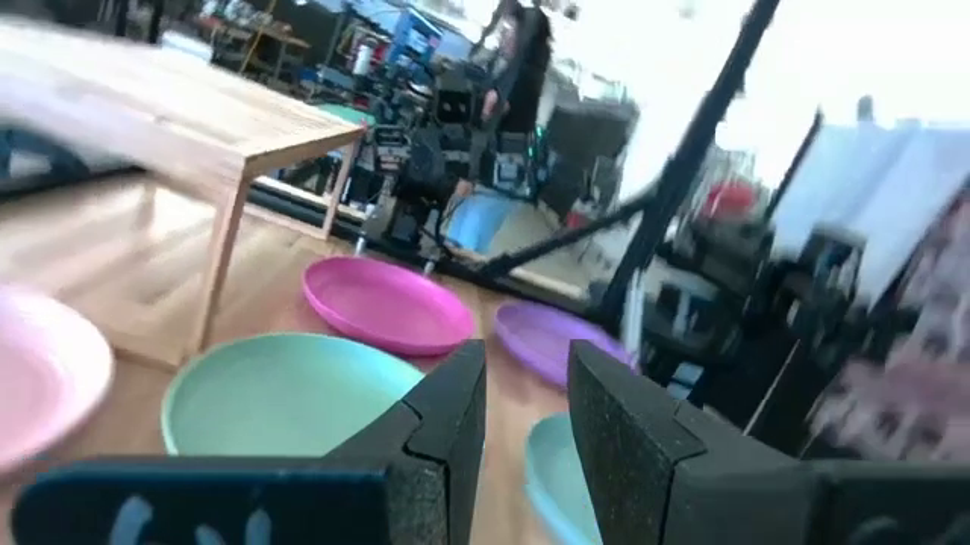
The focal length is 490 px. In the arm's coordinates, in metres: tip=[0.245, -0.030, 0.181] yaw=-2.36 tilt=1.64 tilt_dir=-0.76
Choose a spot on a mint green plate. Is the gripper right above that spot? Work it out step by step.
Mint green plate: pixel (275, 395)
Going straight down, the gripper lands: below the image
Error right in the image ~ -0.101 m
Error up in the image ~ 0.230 m
Image right, in the arm's axes = (cos(yaw), sin(yaw)) = (cos(-2.36), sin(-2.36)) = (-0.710, -0.704)
Image up, in the arm's axes = (-sin(yaw), cos(yaw)) = (0.704, -0.710)
Move = error right * image right + error up * image up = -0.101 * (-0.710, -0.704) + 0.230 * (0.704, -0.710) = (0.234, -0.092) m
New position = tip + move = (0.245, -0.030) + (0.234, -0.092) = (0.479, -0.122) m
Length of the move = sqrt(0.234**2 + (-0.092)**2) = 0.251 m
Lined up (within 0.02 m)? 0.251 >= 0.02, so no
